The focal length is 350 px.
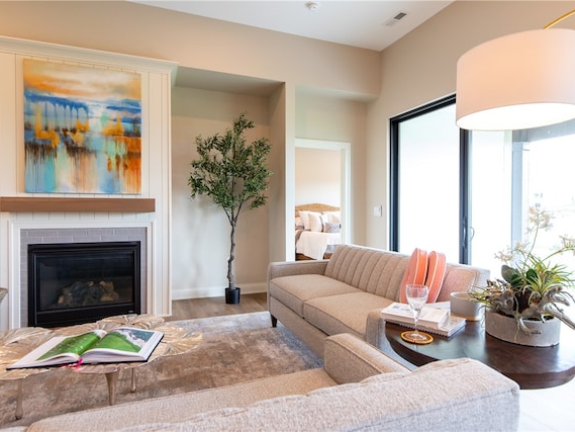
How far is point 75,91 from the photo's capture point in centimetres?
334

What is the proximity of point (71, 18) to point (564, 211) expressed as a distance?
474 centimetres

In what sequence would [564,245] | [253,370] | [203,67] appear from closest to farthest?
[564,245] < [253,370] < [203,67]

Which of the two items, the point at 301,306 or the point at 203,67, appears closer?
the point at 301,306

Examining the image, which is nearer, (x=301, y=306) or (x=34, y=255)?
(x=301, y=306)

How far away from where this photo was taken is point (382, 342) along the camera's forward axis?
1799 millimetres

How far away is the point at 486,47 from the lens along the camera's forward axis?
1378 mm

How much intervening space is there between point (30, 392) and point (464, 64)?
2.98m

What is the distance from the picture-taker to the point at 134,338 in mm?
1752

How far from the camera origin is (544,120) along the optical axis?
5.34ft

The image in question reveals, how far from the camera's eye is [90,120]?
338 cm

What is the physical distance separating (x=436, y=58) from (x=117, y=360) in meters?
4.04

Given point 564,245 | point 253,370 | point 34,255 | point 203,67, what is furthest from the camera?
point 203,67

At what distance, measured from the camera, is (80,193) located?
11.0 ft

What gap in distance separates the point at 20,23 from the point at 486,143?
456 cm

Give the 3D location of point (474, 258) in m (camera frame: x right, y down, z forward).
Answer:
(1.90, 0.43, 3.52)

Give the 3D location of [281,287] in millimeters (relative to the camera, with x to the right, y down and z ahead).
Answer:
(-52, 636, 3099)

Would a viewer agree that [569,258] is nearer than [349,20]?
Yes

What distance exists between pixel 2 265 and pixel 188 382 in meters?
2.18

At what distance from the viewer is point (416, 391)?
2.18 feet

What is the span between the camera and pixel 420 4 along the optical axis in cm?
363

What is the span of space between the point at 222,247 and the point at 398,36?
348 cm

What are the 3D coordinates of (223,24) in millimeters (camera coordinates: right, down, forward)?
(-719, -2163, 3984)
